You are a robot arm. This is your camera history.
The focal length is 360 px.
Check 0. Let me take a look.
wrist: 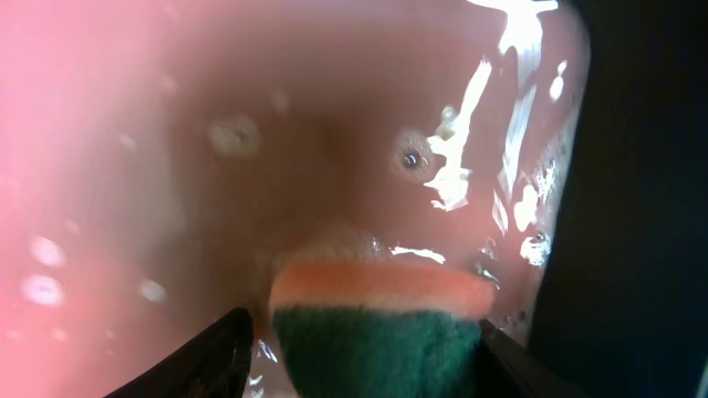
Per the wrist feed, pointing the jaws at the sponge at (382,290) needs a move up.
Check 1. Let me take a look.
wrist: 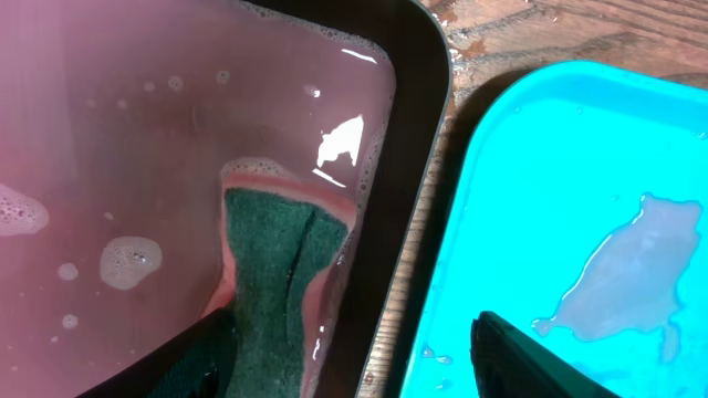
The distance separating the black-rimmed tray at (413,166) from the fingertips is 2.4 inches.
